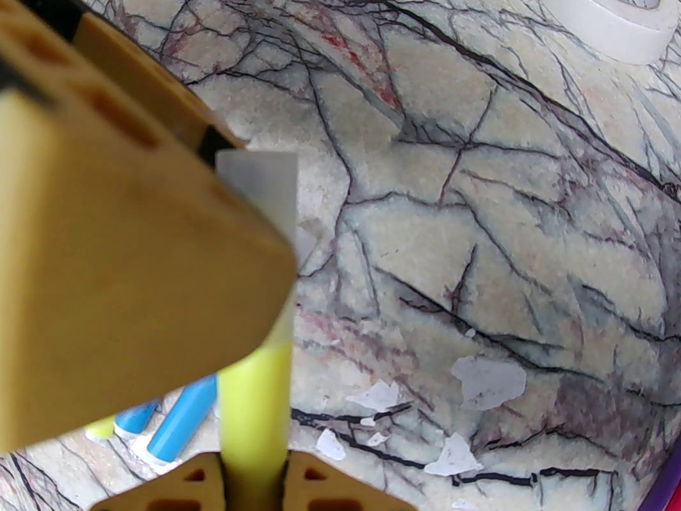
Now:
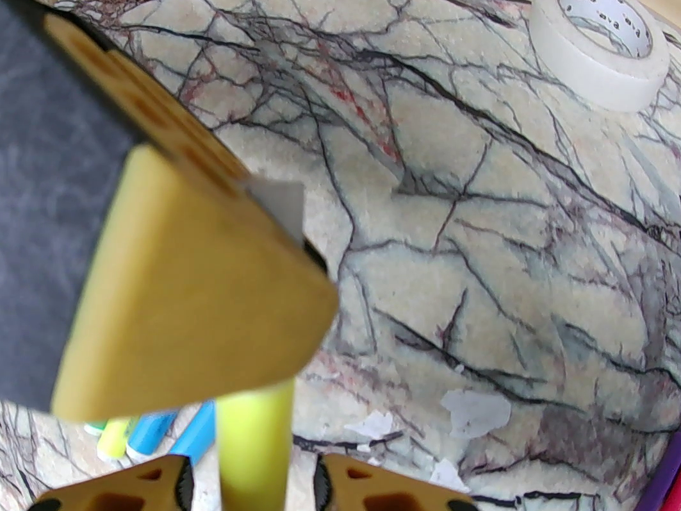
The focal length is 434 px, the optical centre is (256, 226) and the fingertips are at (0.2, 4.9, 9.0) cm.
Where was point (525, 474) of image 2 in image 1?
[541, 449]
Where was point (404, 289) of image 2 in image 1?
[408, 246]
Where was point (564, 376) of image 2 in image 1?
[581, 342]
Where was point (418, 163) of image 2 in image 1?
[418, 110]
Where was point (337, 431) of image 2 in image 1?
[338, 404]
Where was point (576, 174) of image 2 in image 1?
[588, 125]
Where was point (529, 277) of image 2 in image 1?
[543, 233]
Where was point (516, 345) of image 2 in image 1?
[531, 308]
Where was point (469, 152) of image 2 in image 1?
[474, 99]
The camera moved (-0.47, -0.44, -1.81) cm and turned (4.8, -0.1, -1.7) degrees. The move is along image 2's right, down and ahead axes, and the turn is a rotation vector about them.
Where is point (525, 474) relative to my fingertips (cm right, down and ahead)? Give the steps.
Match in image 1: (541, 449)
Lens distortion: too large to triangulate
Estimated depth ≈ 14.4 cm
Right of the camera ≈ 12.7 cm
Down from the camera ≈ 11.7 cm
Offset = (right, down, depth) - fingertips = (12.7, 11.7, 14.4) - (0.2, 4.9, 9.0) = (12.5, 6.8, 5.4) cm
If I closed now, would that point be between the fingertips? no
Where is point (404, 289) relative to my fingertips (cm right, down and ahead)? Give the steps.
Match in image 1: (408, 246)
Lens distortion: small
Corrected for the turn = (408, 246) rotated by (-4.8, 0.1, 1.7) degrees = (409, 287)
Shift in x = 409 - 404 = 5 px, too small to triangulate
Estimated depth ≈ 20.1 cm
Right of the camera ≈ 7.3 cm
Down from the camera ≈ 3.1 cm
Offset = (right, down, depth) - fingertips = (7.3, 3.1, 20.1) - (0.2, 4.9, 9.0) = (7.1, -1.8, 11.1) cm
If I closed now, would that point be between the fingertips? no
